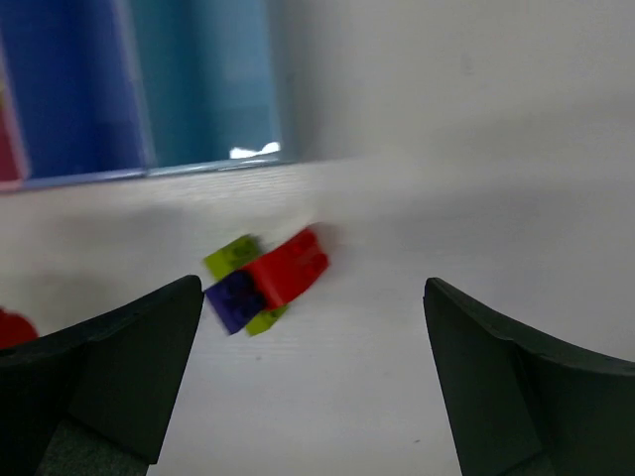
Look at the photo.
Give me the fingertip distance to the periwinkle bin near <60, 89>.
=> roughly 22.1 cm
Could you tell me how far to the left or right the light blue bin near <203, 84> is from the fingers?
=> left 8.0 cm
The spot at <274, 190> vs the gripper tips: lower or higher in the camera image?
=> higher
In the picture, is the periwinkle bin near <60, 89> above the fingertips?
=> yes
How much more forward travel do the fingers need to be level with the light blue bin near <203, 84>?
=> roughly 16.9 cm
